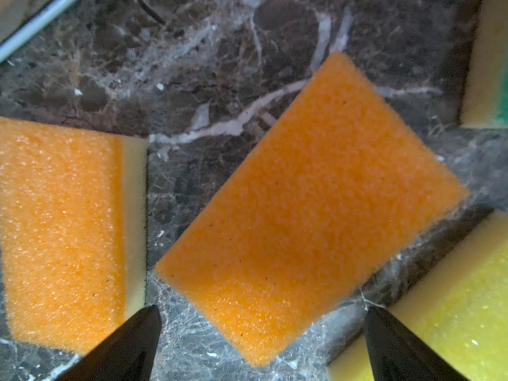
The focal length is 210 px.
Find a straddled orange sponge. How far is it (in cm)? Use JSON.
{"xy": [67, 176], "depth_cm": 9.9}
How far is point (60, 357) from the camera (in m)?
0.152
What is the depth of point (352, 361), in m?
0.113
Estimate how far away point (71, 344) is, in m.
0.120
